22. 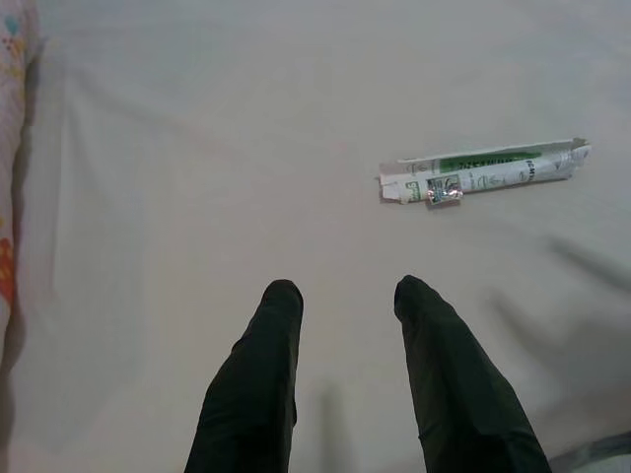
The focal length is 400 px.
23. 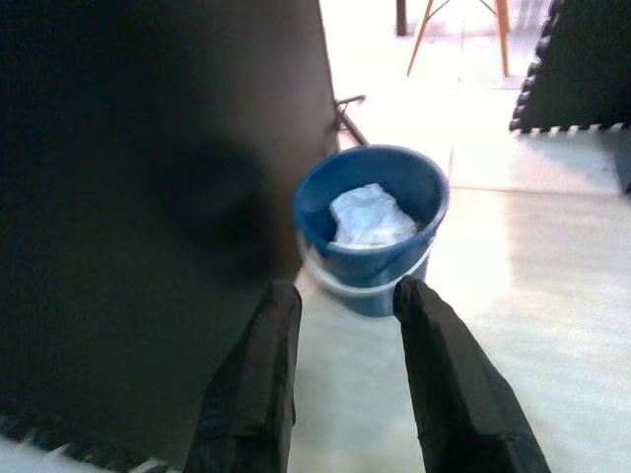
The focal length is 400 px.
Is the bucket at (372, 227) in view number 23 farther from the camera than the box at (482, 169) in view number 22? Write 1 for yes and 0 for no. 1
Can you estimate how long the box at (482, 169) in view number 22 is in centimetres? 14 cm
